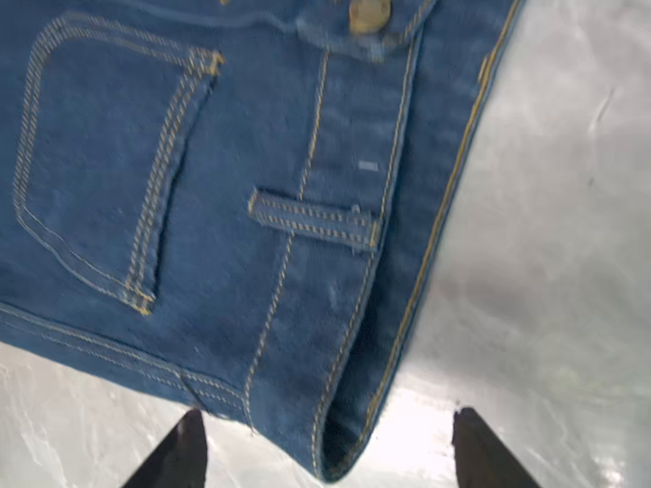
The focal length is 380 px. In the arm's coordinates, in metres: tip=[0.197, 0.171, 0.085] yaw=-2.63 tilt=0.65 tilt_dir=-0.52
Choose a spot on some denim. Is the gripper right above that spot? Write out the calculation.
Denim: pixel (154, 183)
Where the gripper would land: (385, 353)
Offset right in the picture ≈ -0.110 m
Offset up in the picture ≈ 0.069 m
Picture right, in the arm's axes = (cos(yaw), sin(yaw)) = (cos(-2.63), sin(-2.63)) = (-0.872, -0.490)
Picture up, in the arm's axes = (-sin(yaw), cos(yaw)) = (0.490, -0.872)
Move = offset right * picture right + offset up * picture up = -0.110 * (-0.872, -0.490) + 0.069 * (0.490, -0.872) = (0.130, -0.006) m
Target = tip + move = (0.197, 0.171) + (0.130, -0.006) = (0.327, 0.165) m
Length of the move = sqrt(0.130^2 + (-0.006)^2) = 0.130 m
Lined up (within 0.02 m)? 0.130 >= 0.02, so no
